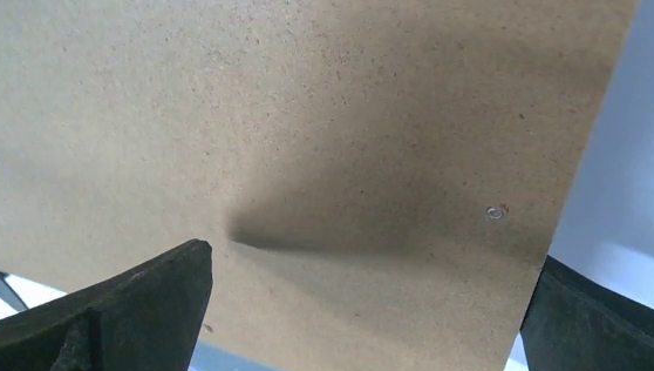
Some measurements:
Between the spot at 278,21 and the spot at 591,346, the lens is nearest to the spot at 591,346.
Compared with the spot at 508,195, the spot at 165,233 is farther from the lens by 65 mm.
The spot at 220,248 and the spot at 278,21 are 78 mm apart.
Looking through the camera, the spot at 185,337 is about 131 mm away.
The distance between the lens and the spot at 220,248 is 161 mm.
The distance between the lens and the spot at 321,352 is 170 mm.
